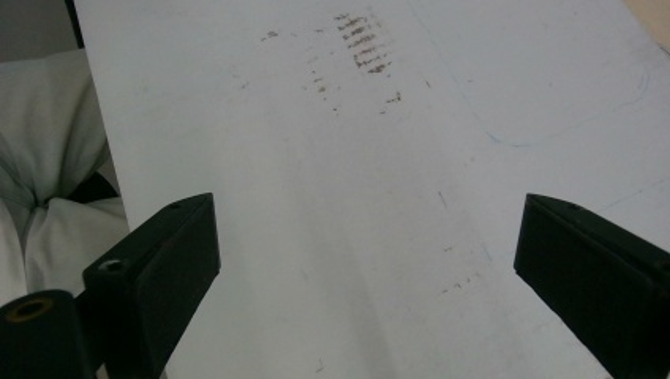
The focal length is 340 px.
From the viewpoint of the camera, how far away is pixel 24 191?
1.424 feet

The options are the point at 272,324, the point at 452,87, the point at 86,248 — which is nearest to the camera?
the point at 272,324

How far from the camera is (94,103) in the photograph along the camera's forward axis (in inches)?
18.01

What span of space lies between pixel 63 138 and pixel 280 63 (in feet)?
1.116

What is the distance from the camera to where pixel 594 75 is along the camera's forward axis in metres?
0.315

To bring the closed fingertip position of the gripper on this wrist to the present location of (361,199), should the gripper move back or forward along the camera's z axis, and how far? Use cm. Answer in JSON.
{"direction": "forward", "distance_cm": 16.3}

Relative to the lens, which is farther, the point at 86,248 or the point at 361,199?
the point at 86,248

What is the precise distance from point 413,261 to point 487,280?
0.190 feet

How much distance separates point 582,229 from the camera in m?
0.075

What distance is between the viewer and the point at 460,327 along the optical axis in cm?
25.0

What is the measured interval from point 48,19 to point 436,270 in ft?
4.937

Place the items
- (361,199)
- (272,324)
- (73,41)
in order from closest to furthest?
(272,324)
(361,199)
(73,41)

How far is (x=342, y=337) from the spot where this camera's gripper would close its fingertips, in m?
0.167

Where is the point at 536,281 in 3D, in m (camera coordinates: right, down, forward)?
(0.053, 0.025, 0.090)

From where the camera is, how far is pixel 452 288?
0.258 meters

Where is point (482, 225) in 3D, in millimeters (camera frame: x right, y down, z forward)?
(118, 29, 272)

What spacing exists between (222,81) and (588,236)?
0.296 metres

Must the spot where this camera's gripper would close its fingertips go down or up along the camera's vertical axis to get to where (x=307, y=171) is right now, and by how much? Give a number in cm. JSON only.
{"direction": "up", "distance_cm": 2.1}

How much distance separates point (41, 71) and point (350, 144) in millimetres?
442

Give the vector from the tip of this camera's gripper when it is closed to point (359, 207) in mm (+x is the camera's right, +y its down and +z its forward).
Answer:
(11, 9, 161)

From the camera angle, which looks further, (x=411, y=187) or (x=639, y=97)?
(x=639, y=97)

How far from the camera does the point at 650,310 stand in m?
0.060

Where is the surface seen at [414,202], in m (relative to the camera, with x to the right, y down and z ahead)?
(0.064, 0.011, 0.276)

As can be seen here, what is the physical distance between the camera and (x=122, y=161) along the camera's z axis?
280 millimetres

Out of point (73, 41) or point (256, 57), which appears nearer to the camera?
point (256, 57)

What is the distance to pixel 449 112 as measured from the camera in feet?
0.983

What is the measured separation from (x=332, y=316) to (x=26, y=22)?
4.936ft
